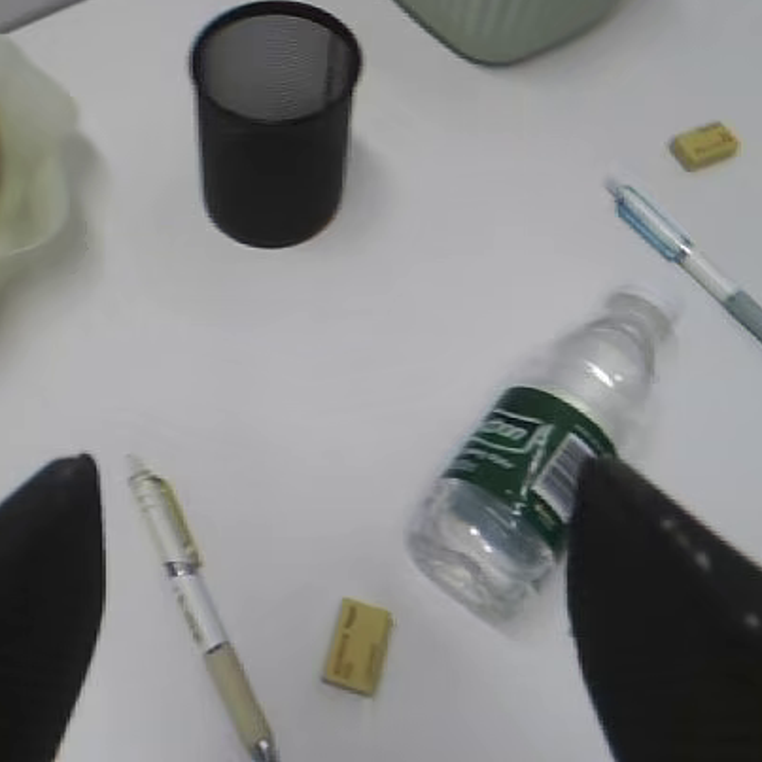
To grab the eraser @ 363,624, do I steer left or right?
Right
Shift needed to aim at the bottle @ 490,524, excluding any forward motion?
2.6 inches right and 5.9 inches down
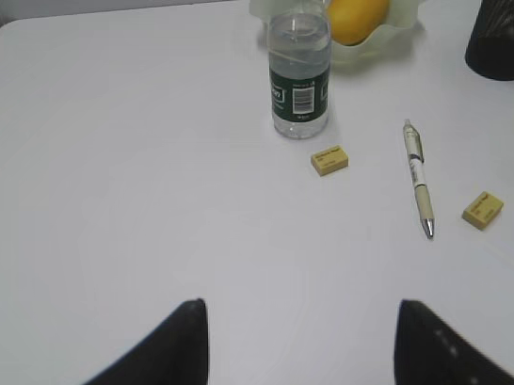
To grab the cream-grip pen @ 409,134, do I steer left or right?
Right
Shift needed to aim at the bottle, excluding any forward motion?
0.2 inches right and 2.6 inches up
